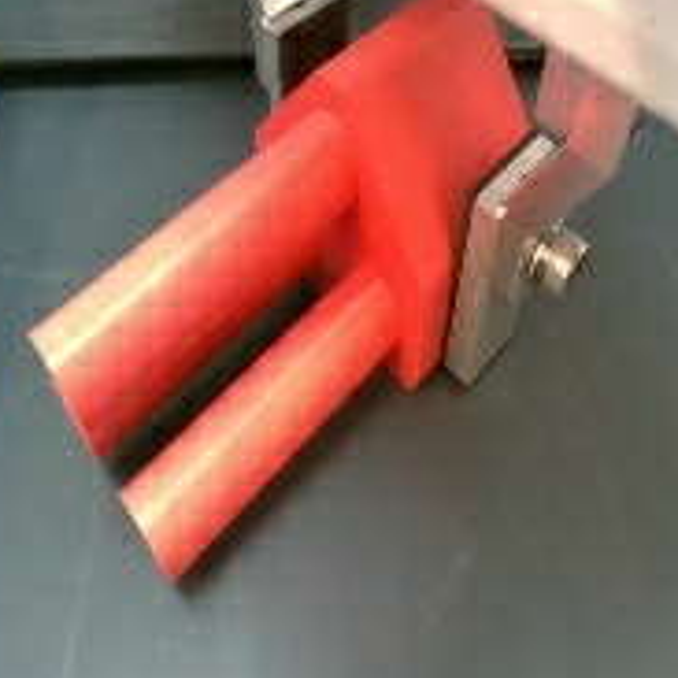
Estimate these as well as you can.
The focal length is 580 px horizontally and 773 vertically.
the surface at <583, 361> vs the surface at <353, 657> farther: The surface at <583, 361>
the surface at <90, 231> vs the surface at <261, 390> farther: The surface at <90, 231>
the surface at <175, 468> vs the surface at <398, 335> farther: The surface at <398, 335>
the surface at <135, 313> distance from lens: 104 mm
